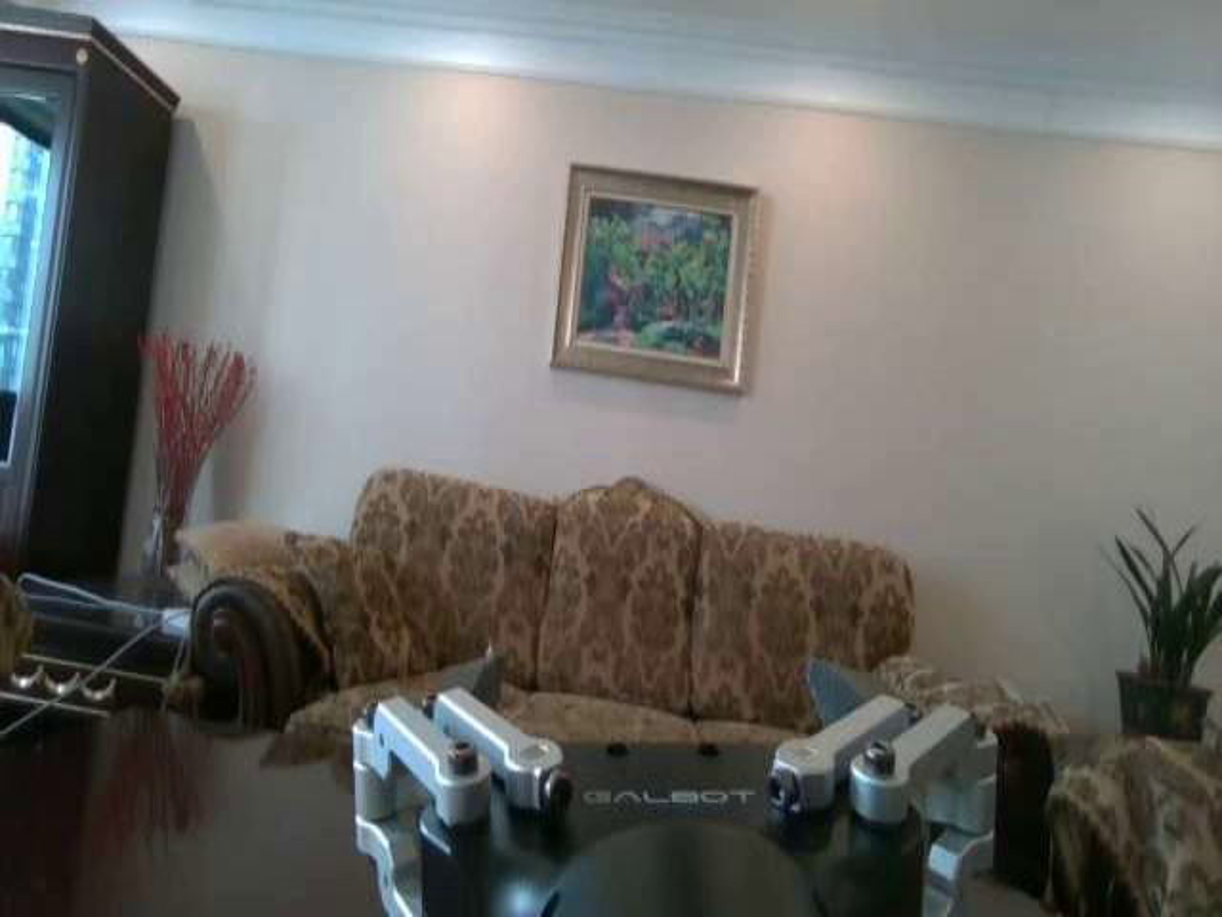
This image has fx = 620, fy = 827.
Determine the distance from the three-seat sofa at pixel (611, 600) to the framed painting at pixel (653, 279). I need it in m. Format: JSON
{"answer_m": 1.03}
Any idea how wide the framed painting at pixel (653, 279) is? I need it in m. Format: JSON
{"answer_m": 0.78}
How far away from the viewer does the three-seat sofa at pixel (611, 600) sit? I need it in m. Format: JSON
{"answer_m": 2.20}
